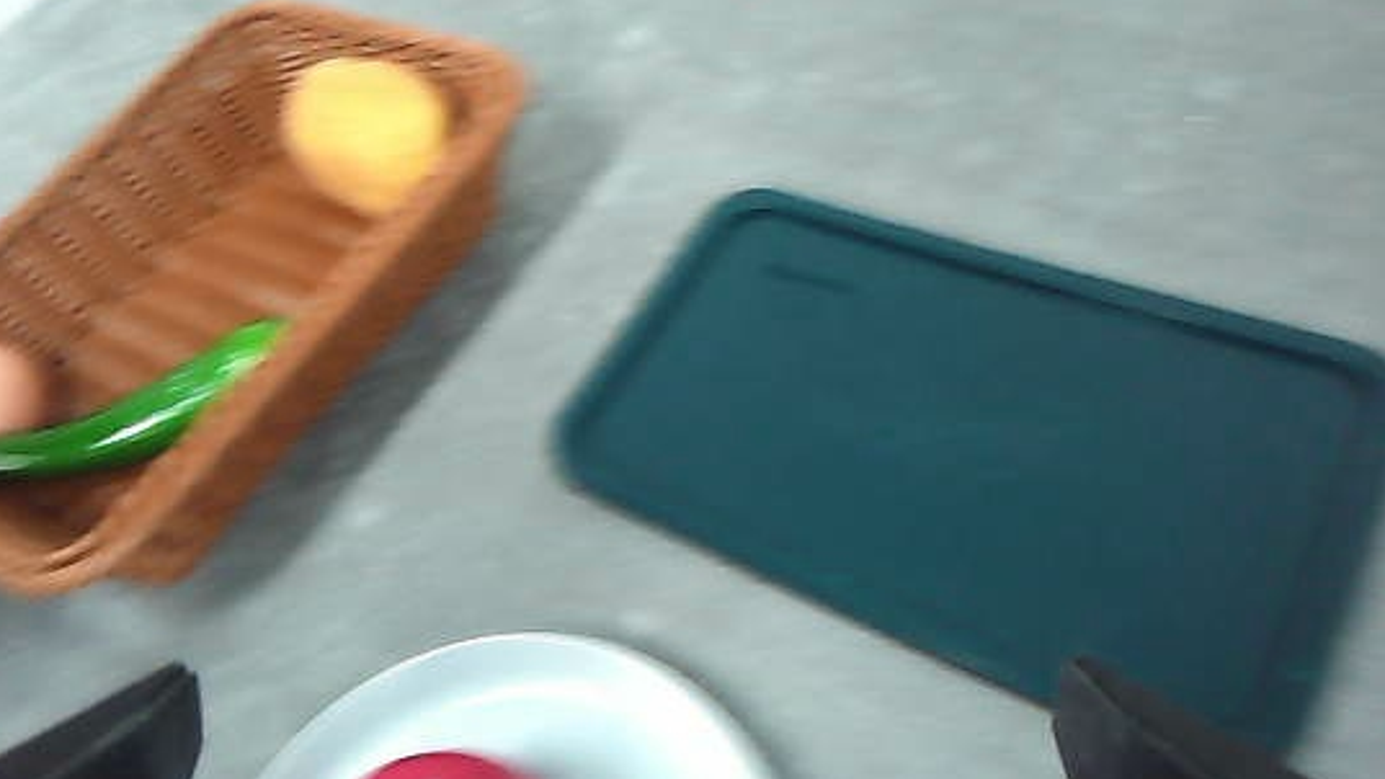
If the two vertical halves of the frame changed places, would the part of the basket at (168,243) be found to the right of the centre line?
Yes
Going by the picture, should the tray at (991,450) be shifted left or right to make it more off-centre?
Right
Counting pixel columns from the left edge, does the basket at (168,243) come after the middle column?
No
